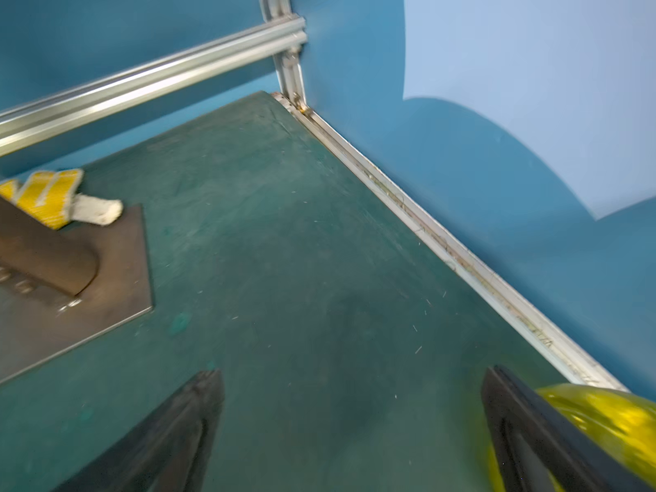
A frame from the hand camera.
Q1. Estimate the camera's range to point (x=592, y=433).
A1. 5in

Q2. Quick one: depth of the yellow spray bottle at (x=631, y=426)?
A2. 5in

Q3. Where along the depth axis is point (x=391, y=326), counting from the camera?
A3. 10in

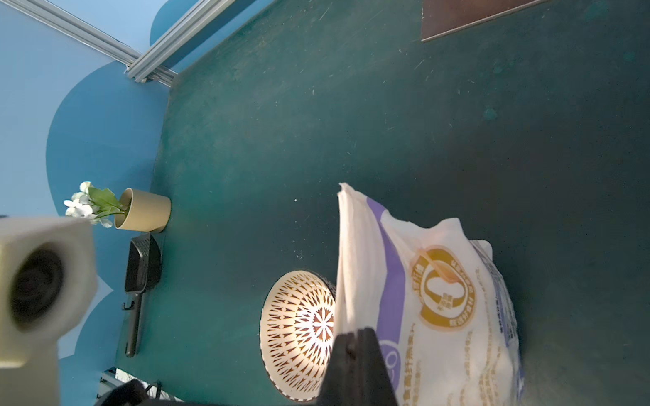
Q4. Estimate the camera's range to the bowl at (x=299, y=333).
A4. 13in

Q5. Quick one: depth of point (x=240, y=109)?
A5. 22in

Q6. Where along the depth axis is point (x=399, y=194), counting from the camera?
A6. 12in

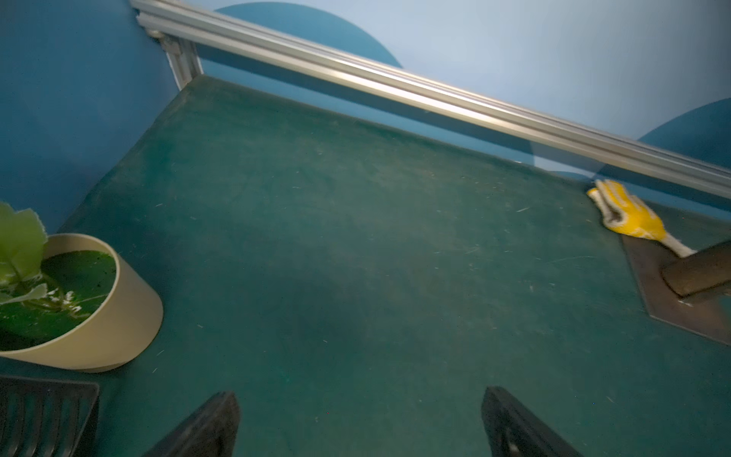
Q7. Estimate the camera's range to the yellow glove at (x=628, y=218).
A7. 16in

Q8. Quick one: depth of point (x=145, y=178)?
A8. 12in

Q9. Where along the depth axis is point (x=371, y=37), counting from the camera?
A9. 15in

